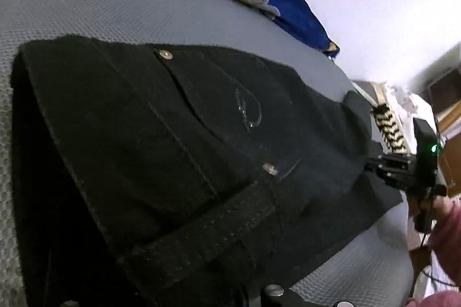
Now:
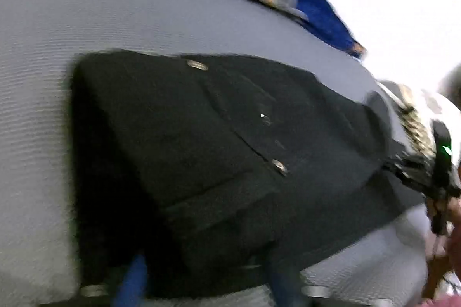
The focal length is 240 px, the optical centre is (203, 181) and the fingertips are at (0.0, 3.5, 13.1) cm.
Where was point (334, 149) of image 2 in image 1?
[320, 152]
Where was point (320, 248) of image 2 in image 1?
[309, 259]
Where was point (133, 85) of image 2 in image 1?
[89, 77]
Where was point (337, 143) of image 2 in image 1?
[322, 146]
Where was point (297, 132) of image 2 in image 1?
[282, 134]
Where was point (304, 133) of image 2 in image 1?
[289, 135]
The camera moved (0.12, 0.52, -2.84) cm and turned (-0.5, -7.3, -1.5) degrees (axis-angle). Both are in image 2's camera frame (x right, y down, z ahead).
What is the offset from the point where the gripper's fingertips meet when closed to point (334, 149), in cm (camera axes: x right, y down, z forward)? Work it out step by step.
Match in image 1: (320, 152)
Lens distortion: too large to triangulate
Depth by eye ≈ 28.8 cm
Right of the camera ≈ 17.7 cm
Down from the camera ≈ -4.3 cm
From the fingertips = (right, down, depth) - fingertips = (17.7, -4.3, 28.8) - (0.0, 3.5, 13.1) = (17.7, -7.8, 15.7) cm
Between the fingers? no
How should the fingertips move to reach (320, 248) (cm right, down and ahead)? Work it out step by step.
Match in image 1: (309, 259)
Lens distortion: too large to triangulate
Depth by eye ≈ 22.7 cm
Right of the camera ≈ 12.4 cm
Down from the camera ≈ 7.2 cm
From the fingertips = (right, down, depth) - fingertips = (12.4, 7.2, 22.7) - (0.0, 3.5, 13.1) = (12.4, 3.7, 9.6) cm
Between the fingers? no
